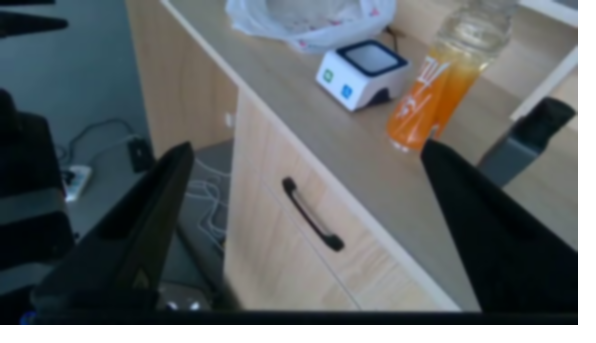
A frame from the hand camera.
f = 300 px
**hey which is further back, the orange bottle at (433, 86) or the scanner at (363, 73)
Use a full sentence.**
Checking the orange bottle at (433, 86) against the scanner at (363, 73), the farther from the camera turns out to be the scanner.

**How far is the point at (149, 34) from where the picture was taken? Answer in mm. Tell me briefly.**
The point at (149, 34) sits 1171 millimeters from the camera.

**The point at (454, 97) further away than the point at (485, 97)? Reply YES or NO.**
NO

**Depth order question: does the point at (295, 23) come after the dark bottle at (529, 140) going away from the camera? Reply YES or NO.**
YES

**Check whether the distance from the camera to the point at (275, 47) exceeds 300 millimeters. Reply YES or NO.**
YES

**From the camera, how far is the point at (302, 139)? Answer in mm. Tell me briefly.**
The depth of the point at (302, 139) is 387 millimeters.

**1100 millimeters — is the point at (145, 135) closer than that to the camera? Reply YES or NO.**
NO

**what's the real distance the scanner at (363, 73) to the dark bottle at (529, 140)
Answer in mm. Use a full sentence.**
The segment joining the scanner at (363, 73) and the dark bottle at (529, 140) has a length of 212 millimeters.

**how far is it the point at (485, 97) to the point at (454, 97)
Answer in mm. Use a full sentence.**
In the real scene, the point at (485, 97) and the point at (454, 97) are separated by 273 millimeters, point to point.

